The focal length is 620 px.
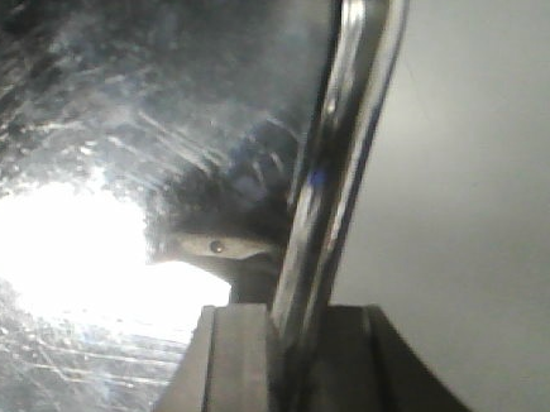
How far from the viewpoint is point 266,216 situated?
0.468ft

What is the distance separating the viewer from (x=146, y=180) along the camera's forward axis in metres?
0.143

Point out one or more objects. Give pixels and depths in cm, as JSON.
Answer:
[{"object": "silver tray", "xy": [73, 65], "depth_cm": 14.3}]

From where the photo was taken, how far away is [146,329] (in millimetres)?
149

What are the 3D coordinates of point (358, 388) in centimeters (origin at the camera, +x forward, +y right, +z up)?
(9.1, 1.2, -2.6)

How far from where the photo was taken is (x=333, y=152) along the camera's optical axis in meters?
0.143

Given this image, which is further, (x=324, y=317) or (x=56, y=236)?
(x=56, y=236)

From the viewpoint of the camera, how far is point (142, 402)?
6.00 inches

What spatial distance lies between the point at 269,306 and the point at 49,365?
55 mm

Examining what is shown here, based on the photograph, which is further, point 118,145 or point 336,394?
point 118,145

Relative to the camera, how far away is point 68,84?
5.67 inches

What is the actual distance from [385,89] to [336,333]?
0.717 ft

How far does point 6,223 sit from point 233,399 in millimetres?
86

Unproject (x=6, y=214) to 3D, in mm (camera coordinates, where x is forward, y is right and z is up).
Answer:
(148, -62, -2)

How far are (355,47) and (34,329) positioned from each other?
10.0 cm

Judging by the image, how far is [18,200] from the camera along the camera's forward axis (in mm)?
147

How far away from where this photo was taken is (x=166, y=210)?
0.473 feet
